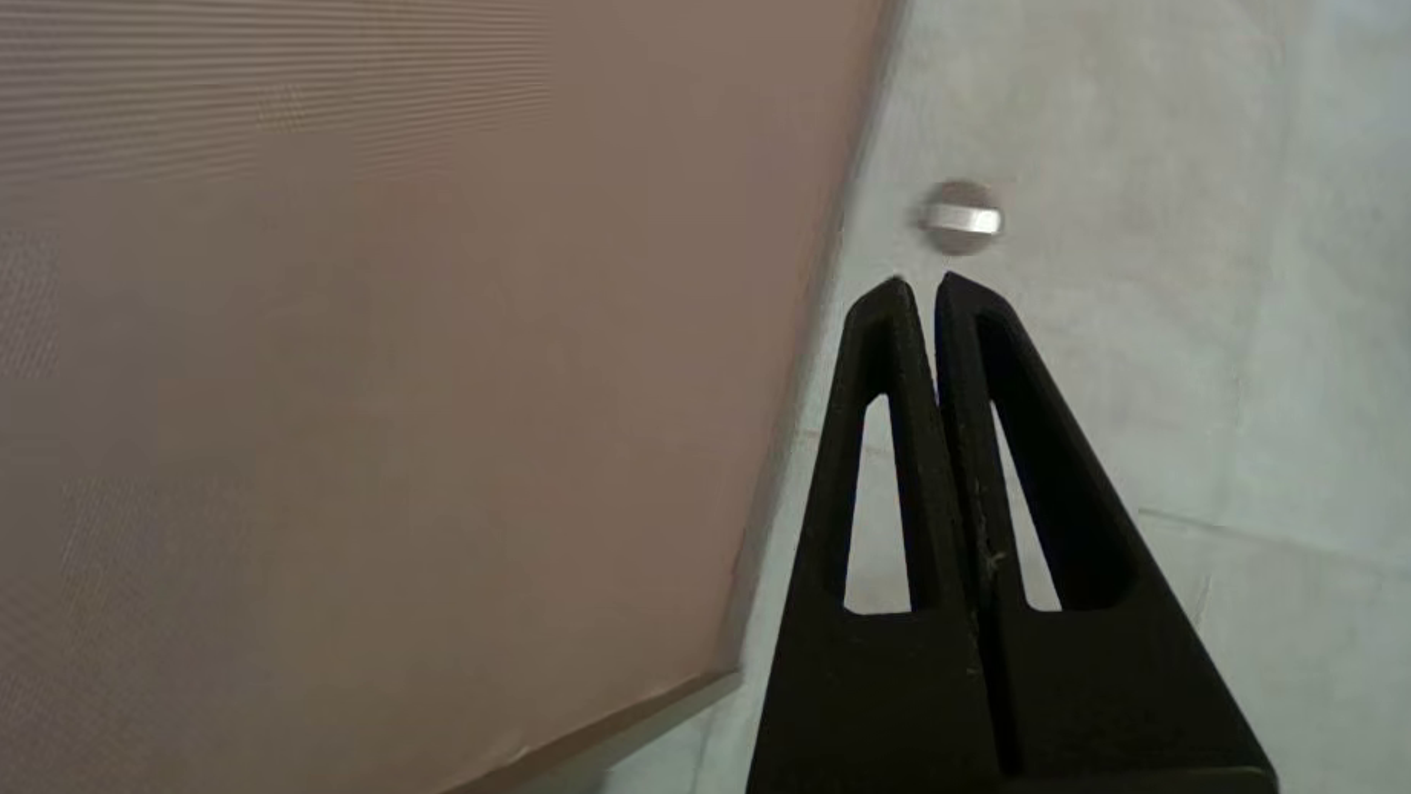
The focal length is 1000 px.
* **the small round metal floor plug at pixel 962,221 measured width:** 61 millimetres
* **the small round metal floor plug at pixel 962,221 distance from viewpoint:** 759 millimetres
